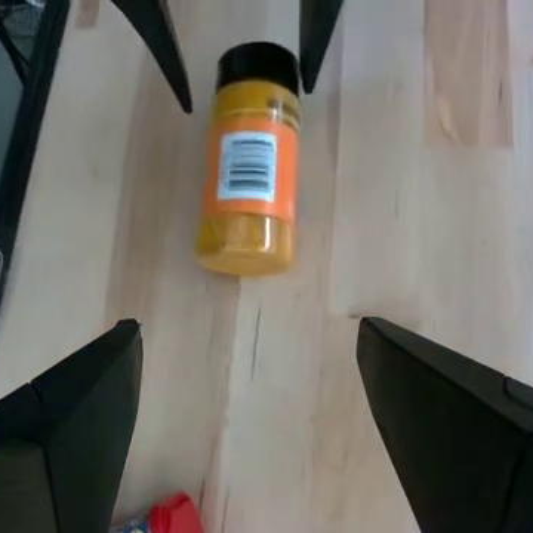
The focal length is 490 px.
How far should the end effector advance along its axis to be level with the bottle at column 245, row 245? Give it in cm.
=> 10.6 cm ahead.
